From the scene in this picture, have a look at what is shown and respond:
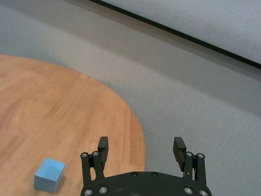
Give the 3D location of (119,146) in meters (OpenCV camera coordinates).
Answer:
(-0.023, 0.103, 0.348)

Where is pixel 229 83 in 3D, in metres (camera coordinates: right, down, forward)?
(0.297, -0.045, 0.480)

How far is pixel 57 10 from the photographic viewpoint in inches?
20.87

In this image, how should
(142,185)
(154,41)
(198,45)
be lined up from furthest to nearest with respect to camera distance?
(154,41) > (198,45) > (142,185)

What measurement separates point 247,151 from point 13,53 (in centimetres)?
95.5

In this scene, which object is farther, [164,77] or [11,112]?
[164,77]

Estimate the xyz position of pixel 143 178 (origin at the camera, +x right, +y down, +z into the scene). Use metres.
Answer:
(0.009, 0.052, 0.105)

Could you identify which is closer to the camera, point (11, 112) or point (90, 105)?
point (11, 112)

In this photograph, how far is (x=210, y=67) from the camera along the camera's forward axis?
47.7 cm

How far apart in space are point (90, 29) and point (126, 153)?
1.349 feet

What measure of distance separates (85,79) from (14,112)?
265mm

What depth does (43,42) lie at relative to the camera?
0.591m

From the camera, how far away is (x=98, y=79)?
0.592m

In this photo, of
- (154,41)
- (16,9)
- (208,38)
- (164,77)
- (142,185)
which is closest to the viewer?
(142,185)

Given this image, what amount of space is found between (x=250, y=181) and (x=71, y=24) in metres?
0.849

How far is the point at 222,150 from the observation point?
22.44 inches

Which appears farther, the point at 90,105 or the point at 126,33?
the point at 126,33

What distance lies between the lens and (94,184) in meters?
0.102

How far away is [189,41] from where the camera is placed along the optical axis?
1.526 ft

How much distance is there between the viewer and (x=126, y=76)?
1.835 feet

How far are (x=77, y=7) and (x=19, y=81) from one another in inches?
11.38

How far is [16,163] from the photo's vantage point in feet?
0.808

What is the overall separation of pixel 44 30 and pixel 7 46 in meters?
0.205
